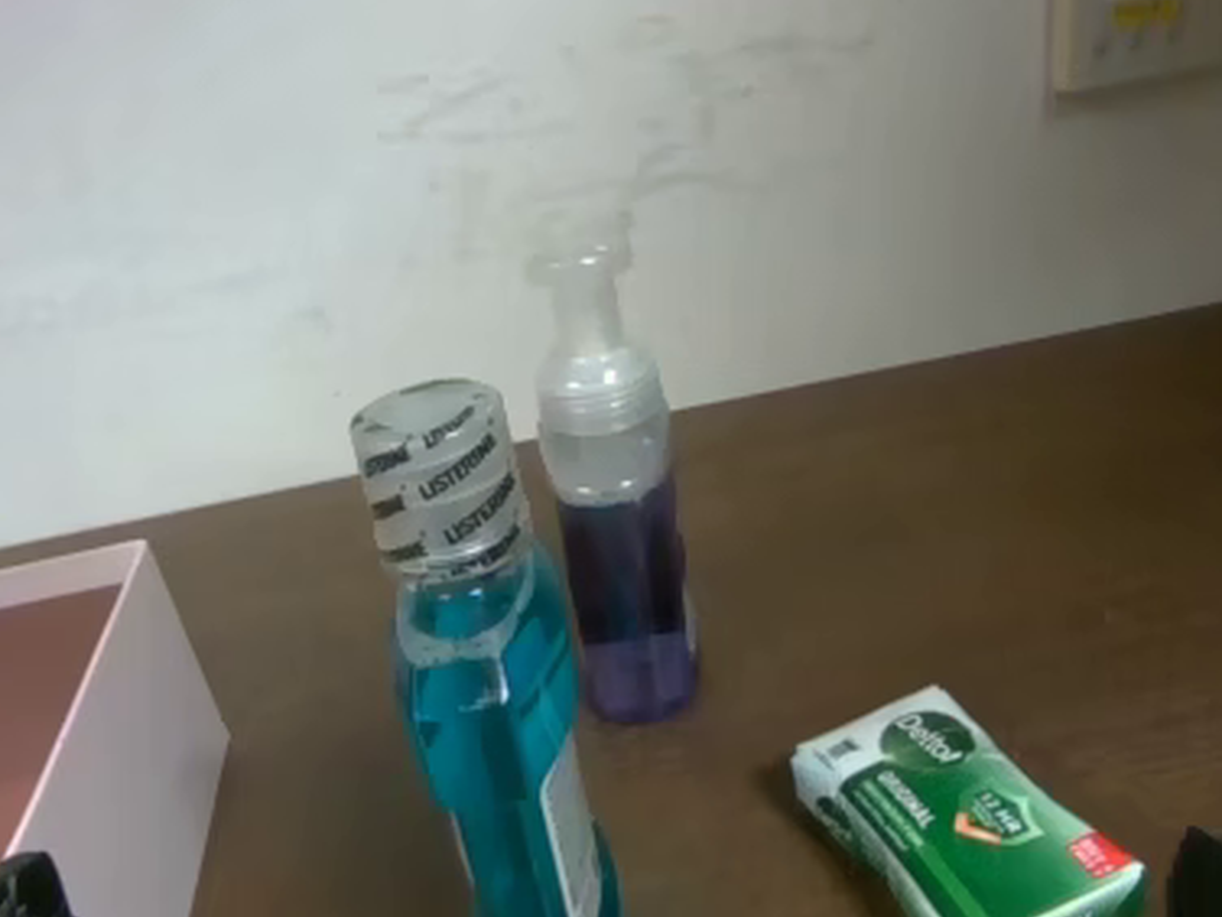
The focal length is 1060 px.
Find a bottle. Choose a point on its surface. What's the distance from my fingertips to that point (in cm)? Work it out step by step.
Where the fingertips would meet: at (573, 910), depth: about 9.5 cm
Bottle: at (489, 671), depth: about 21.2 cm
Forward = object depth - fingertip depth = 21.2 - 9.5 = 11.7 cm
Right of the fingertips: about -1.7 cm
Down from the fingertips: about -0.5 cm
Straight-line distance = sqrt(forward^2 + right^2 + down^2) = sqrt(11.7^2 + (-1.7)^2 + (-0.5)^2) = 11.8 cm
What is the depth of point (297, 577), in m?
0.532
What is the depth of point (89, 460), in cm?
61.7
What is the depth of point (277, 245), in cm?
56.8
